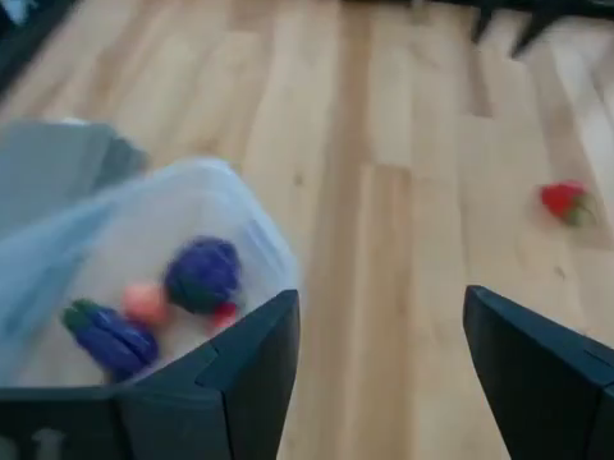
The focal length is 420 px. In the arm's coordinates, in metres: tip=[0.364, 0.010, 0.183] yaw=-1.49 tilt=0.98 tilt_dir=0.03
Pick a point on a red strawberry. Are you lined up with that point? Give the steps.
Red strawberry: pixel (563, 196)
Where the gripper would land, going straight down: (336, 440)
Offset right in the image ≈ 0.190 m
Offset up in the image ≈ 0.186 m
Image right, in the arm's axes = (cos(yaw), sin(yaw)) = (cos(-1.49), sin(-1.49)) = (0.081, -0.997)
Image up, in the arm's axes = (-sin(yaw), cos(yaw)) = (0.997, 0.081)
Move = offset right × image right + offset up × image up = 0.190 × (0.081, -0.997) + 0.186 × (0.997, 0.081) = (0.201, -0.174) m
Target = tip + move = (0.364, 0.010) + (0.201, -0.174) = (0.565, -0.164) m
Length of the move = √(0.201² + (-0.174)²) = 0.266 m
Lined up (within 0.02 m)? 0.266 ≥ 0.02, so no
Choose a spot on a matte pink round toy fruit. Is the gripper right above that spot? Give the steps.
Matte pink round toy fruit: pixel (146, 307)
Where the gripper would land, going straight down: (336, 440)
Offset right in the image ≈ -0.129 m
Offset up in the image ≈ 0.074 m
Image right, in the arm's axes = (cos(yaw), sin(yaw)) = (cos(-1.49), sin(-1.49)) = (0.081, -0.997)
Image up, in the arm's axes = (-sin(yaw), cos(yaw)) = (0.997, 0.081)
Move = offset right × image right + offset up × image up = -0.129 × (0.081, -0.997) + 0.074 × (0.997, 0.081) = (0.063, 0.135) m
Target = tip + move = (0.364, 0.010) + (0.063, 0.135) = (0.427, 0.145) m
Length of the move = √(0.063² + 0.135²) = 0.149 m
Lined up (within 0.02 m)? 0.149 ≥ 0.02, so no
